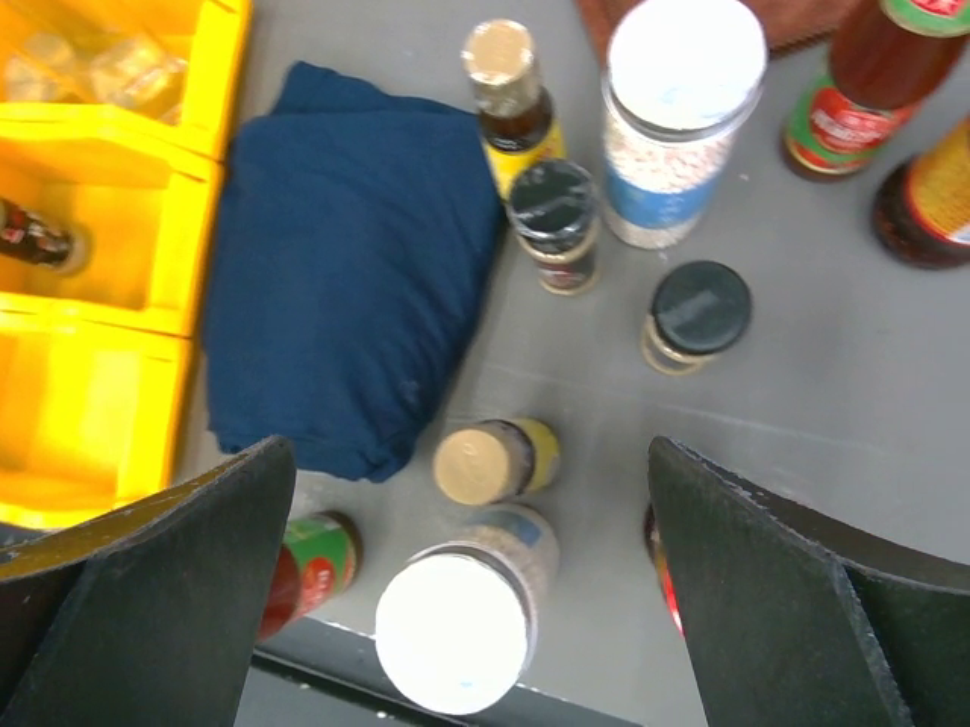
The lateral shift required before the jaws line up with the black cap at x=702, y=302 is 9.6 centimeters to the right.
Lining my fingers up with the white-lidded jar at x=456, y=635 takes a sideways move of 0.6 centimeters to the left.
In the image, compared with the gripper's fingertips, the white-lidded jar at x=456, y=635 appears lower.
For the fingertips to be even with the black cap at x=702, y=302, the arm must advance 10.1 centimeters.
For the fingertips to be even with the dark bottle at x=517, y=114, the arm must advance 16.6 centimeters.
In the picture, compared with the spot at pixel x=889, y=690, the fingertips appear higher.
